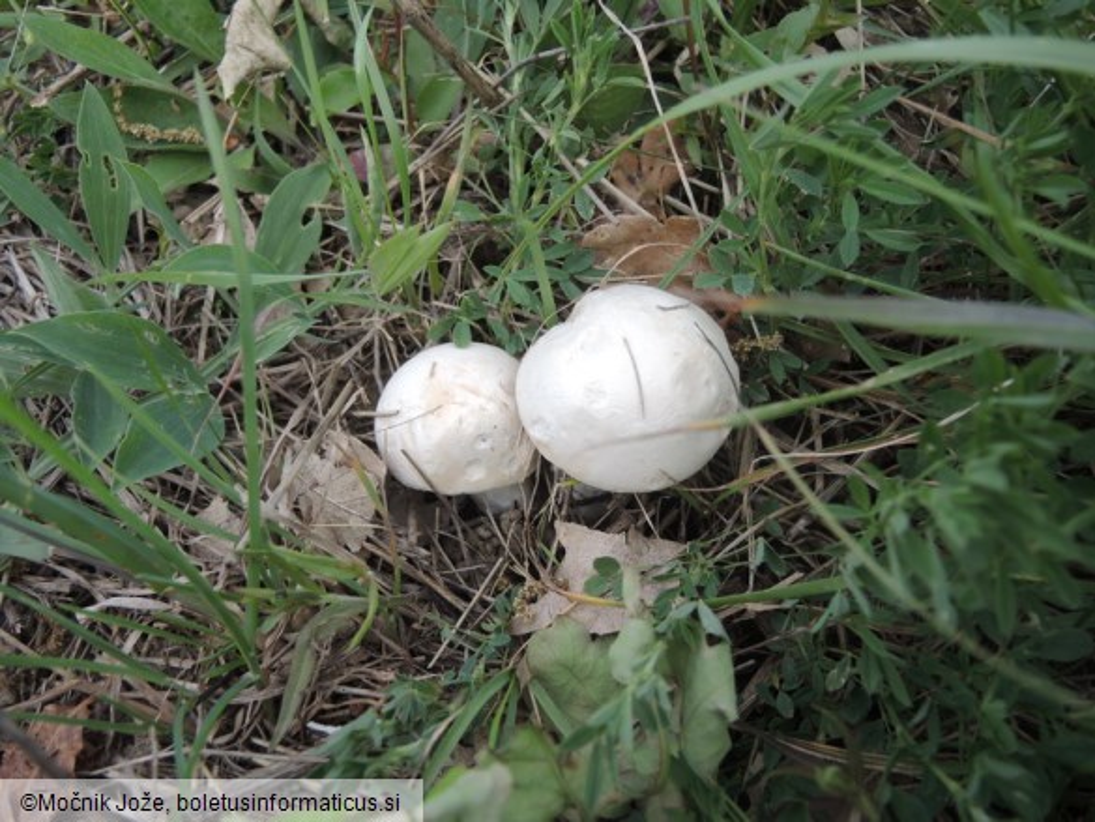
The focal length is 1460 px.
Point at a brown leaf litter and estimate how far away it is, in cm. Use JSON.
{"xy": [583, 570], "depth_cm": 46.3}
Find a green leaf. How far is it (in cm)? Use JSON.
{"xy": [103, 176], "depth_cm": 47.7}
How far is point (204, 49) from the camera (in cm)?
51.6
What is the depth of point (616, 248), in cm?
48.3
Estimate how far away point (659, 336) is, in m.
0.416
